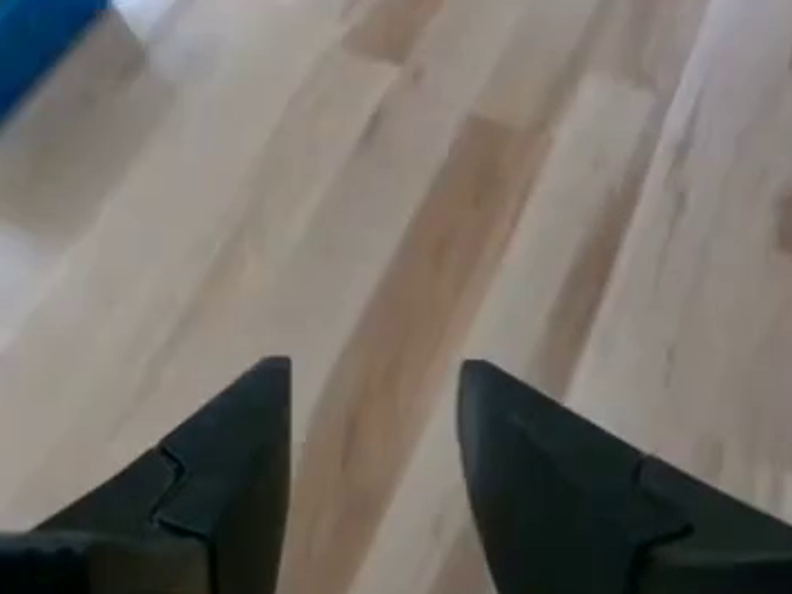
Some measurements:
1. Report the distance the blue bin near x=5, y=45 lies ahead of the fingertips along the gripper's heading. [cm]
About 28.7 centimetres.
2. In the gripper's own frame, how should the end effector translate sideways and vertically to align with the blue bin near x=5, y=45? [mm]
It's 166 millimetres left and 42 millimetres up.
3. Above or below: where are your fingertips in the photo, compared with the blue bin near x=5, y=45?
In the photo, the fingertips are below the blue bin near x=5, y=45.
